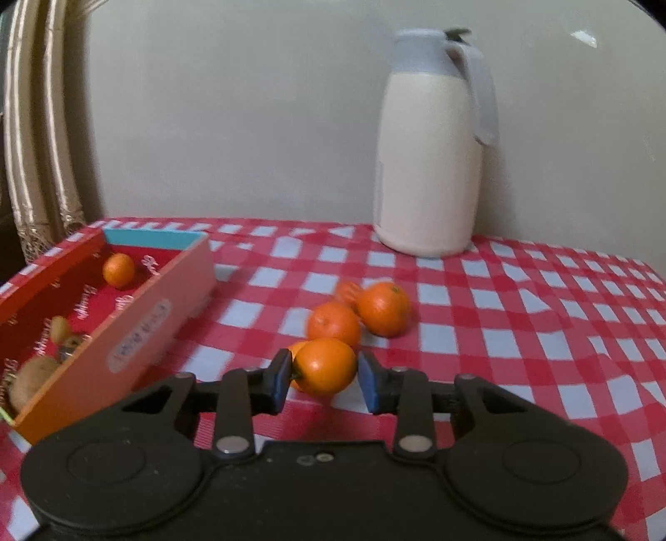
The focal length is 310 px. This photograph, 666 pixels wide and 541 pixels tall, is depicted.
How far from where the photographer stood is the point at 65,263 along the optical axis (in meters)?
0.247

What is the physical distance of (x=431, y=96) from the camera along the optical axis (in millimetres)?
256

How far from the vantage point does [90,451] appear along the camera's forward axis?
4.4 cm

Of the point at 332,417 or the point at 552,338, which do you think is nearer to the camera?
the point at 332,417

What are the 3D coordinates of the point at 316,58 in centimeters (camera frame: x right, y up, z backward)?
(-1.2, 32.3, -36.3)

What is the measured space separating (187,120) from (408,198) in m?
0.399

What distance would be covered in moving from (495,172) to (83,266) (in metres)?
0.558

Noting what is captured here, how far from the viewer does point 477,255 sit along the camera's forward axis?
34.7 centimetres

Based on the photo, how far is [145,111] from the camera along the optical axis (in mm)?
447

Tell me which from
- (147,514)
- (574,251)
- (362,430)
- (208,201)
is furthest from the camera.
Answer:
(208,201)

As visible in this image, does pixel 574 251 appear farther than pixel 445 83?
Yes

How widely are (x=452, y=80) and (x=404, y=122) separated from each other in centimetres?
7.0

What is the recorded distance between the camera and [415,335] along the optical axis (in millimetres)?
235

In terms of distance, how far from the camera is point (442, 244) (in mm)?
333

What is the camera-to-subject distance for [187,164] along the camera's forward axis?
487 mm

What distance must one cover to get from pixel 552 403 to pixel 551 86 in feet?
1.428

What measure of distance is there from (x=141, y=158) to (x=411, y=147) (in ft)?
1.656

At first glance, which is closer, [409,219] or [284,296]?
[284,296]

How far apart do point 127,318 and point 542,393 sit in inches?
11.38

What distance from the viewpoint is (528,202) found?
39.8 cm

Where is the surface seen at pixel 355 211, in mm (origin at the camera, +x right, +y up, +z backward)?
(47, 109, -473)

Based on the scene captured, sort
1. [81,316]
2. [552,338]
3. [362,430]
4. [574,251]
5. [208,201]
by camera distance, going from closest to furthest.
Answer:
[362,430], [552,338], [81,316], [574,251], [208,201]

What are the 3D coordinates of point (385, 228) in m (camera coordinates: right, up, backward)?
(0.071, 0.063, -0.356)
